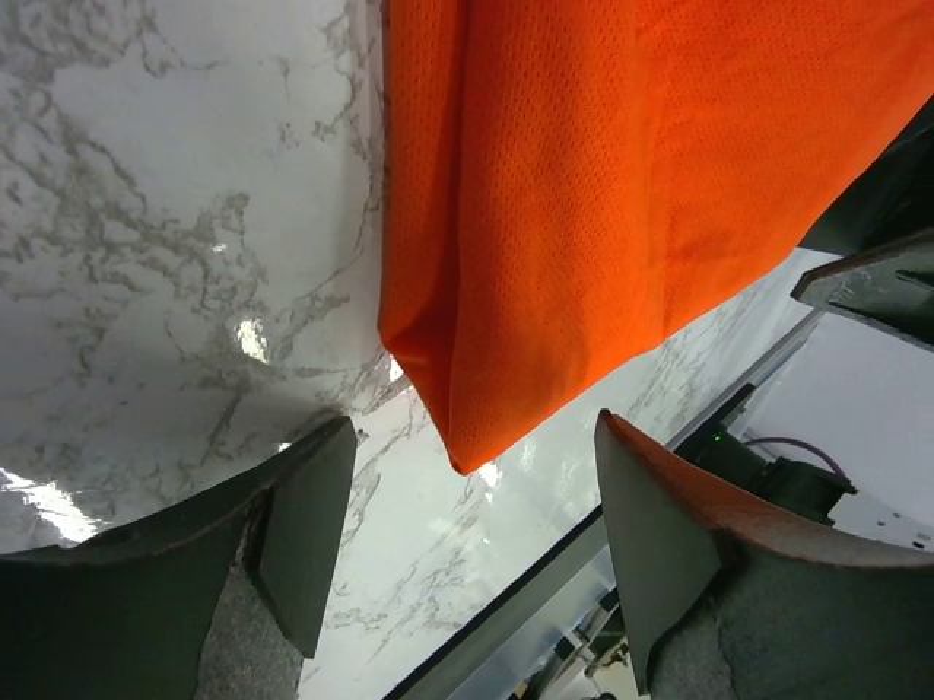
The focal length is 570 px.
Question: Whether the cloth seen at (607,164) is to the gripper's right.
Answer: Yes

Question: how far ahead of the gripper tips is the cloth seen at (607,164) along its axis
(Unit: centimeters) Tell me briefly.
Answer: The approach-axis offset between the TCP and the cloth seen at (607,164) is 1.8 centimeters.

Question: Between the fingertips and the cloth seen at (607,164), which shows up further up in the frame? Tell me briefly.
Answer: In the frame, the cloth seen at (607,164) appears further up.

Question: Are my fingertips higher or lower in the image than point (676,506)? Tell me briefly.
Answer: The fingertips are higher in the image.

